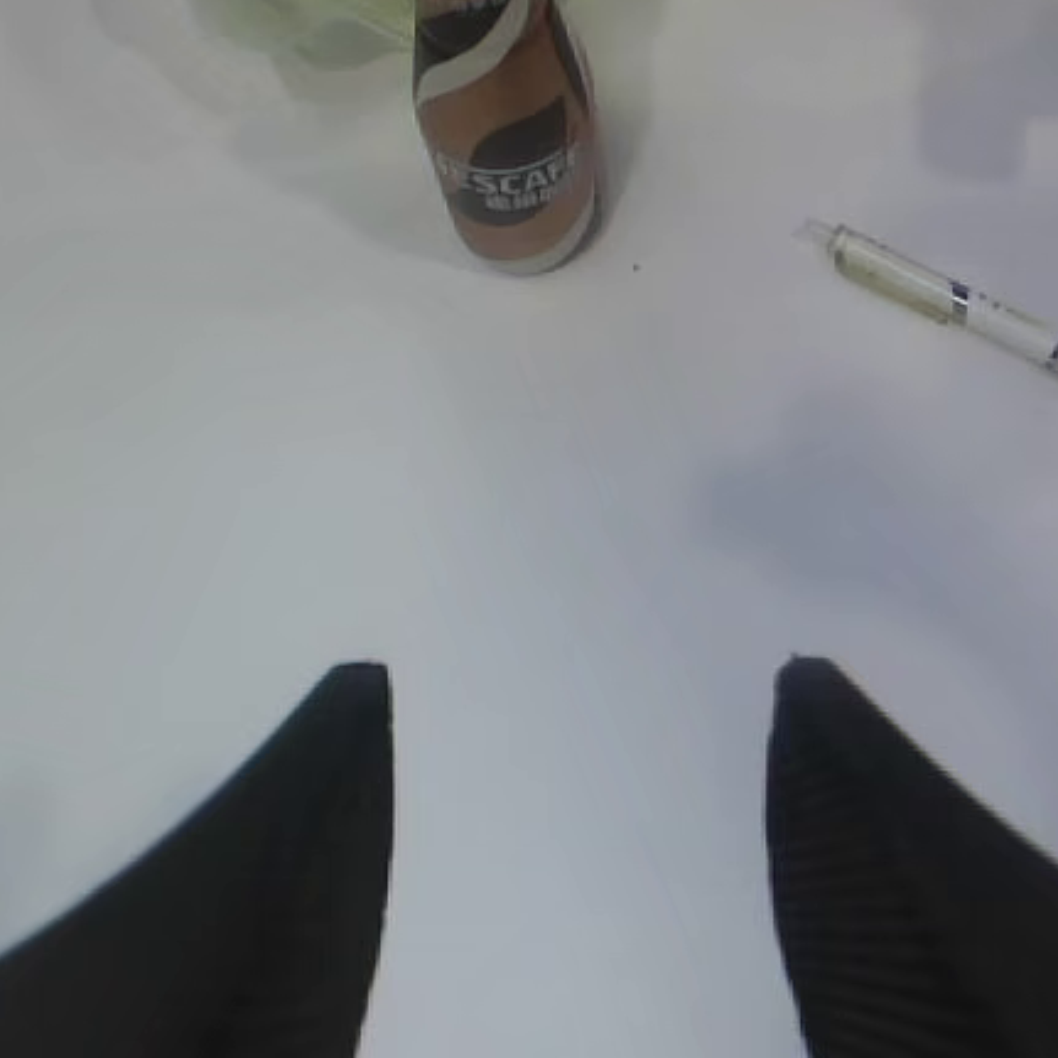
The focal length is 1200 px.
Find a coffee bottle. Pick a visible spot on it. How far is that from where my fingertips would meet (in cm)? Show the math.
Where the fingertips would meet: pixel (580, 748), depth: about 12.0 cm
Coffee bottle: pixel (501, 89), depth: about 35.3 cm
Forward = object depth - fingertip depth = 35.3 - 12.0 = 23.3 cm
Right of the fingertips: about -1.9 cm
Down from the fingertips: about -13.1 cm
Distance = sqrt(forward^2 + right^2 + down^2) = sqrt(23.3^2 + (-1.9)^2 + (-13.1)^2) = 26.8 cm
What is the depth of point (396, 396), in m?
0.429
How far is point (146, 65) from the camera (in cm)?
50.2
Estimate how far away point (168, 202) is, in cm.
47.4
